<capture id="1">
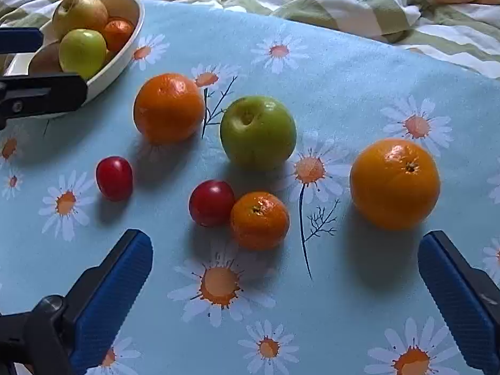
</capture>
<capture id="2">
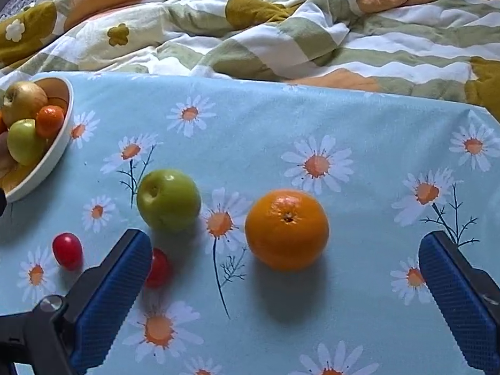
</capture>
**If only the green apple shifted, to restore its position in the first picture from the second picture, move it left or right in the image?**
Right.

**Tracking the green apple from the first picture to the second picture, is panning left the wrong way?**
No.

